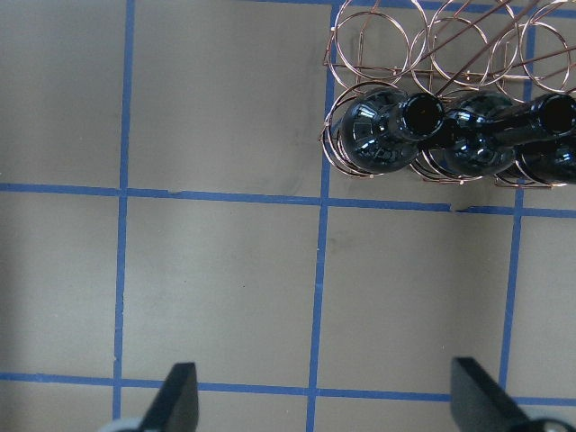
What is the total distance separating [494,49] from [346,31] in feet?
0.567

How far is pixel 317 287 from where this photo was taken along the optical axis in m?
0.511

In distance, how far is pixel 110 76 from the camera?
1.624ft

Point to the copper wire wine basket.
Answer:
(386,45)

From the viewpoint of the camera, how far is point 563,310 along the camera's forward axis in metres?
0.511

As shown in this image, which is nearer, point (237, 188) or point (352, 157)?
point (352, 157)

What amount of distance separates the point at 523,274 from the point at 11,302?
24.91 inches

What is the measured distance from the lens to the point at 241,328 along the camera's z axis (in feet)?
1.688

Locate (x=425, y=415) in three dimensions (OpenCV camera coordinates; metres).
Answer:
(0.165, 0.254, 0.521)

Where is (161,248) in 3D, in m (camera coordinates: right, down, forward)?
(-0.161, 0.044, 0.508)

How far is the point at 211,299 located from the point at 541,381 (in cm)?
42.5

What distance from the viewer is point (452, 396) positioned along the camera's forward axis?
14.4 centimetres

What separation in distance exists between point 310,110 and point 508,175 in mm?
231

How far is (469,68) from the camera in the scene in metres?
0.491

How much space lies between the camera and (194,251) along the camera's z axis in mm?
508

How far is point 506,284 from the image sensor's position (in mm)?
510
